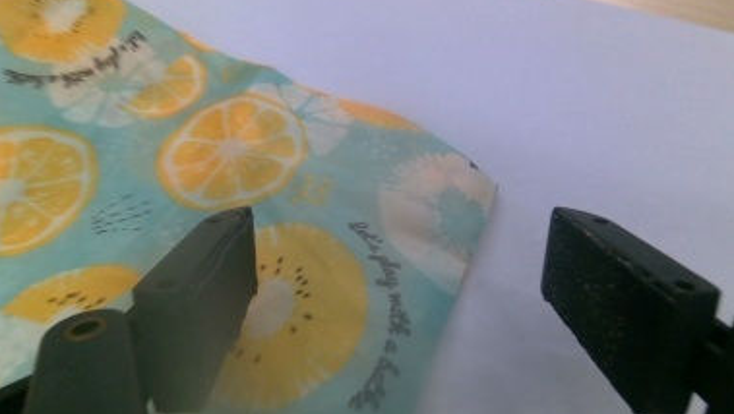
the spot at pixel column 181, row 200 distance from lens:
12.9 centimetres
lens-to-spot at pixel column 308, row 262 distance:
11.4 centimetres
greater camera distance (the spot at pixel column 713, row 74, the spot at pixel column 547, row 300):
The spot at pixel column 713, row 74
3D dist the spot at pixel column 452, row 169 to the spot at pixel column 142, row 308:
10.1 centimetres
the spot at pixel column 698, row 29 → the spot at pixel column 713, row 74 length:
3.3 centimetres
the spot at pixel column 452, row 169 distance from viewpoint:
13.8 centimetres
